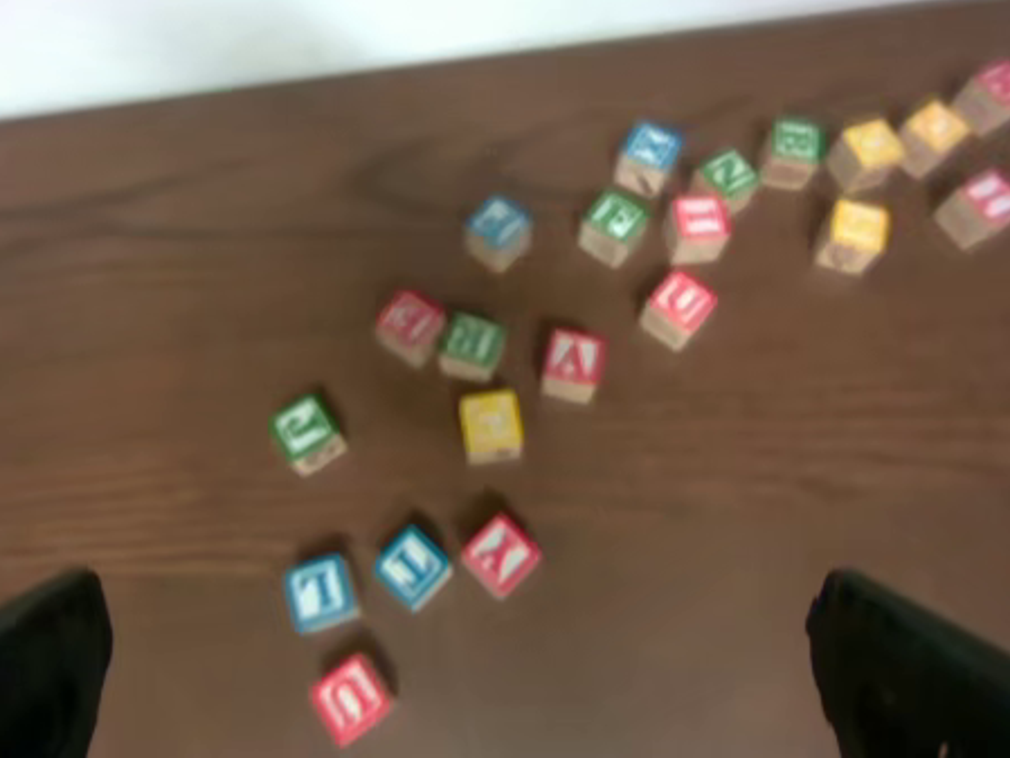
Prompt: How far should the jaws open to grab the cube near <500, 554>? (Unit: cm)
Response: About 3.3 centimeters.

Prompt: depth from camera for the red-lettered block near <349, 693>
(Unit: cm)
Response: About 35.3 centimeters.

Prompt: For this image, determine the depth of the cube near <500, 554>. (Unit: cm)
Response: About 37.4 centimeters.

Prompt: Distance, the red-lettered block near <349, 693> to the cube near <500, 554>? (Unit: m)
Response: About 0.099 meters.

